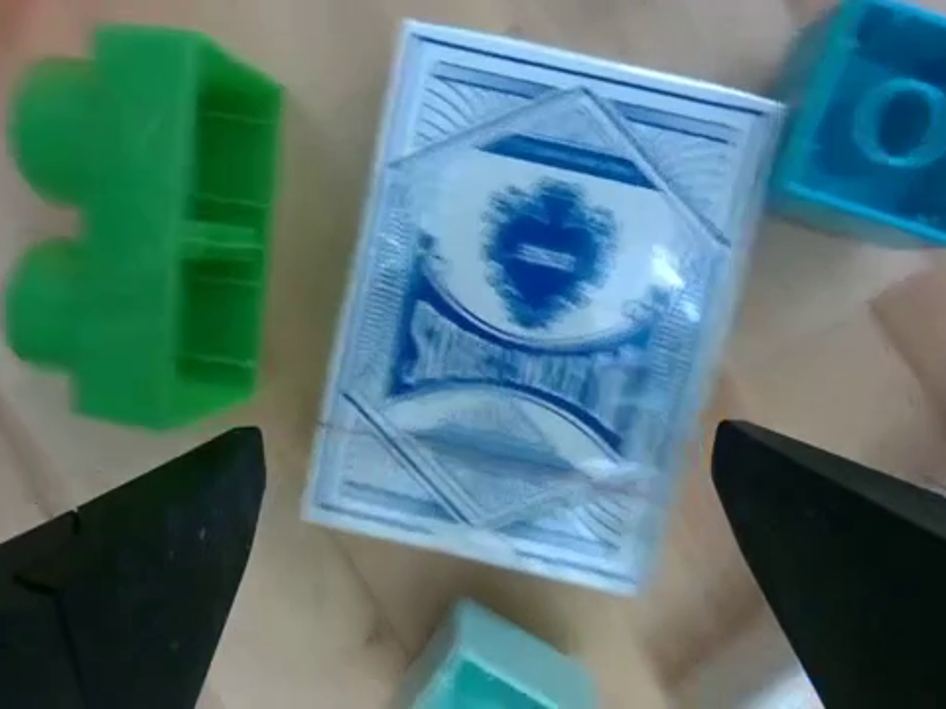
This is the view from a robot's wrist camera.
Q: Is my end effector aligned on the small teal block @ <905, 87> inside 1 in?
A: no
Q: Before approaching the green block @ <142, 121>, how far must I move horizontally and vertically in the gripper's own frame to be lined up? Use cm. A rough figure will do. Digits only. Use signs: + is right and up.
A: (-6, 5)
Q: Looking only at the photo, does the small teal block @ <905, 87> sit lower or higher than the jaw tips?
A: higher
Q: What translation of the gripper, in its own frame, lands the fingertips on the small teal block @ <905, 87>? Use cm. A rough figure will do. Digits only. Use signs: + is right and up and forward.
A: (6, 6, 1)
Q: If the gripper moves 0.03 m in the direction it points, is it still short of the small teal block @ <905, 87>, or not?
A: no
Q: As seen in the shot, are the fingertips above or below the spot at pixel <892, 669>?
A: above
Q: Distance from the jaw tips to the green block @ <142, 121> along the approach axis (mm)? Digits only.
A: 9
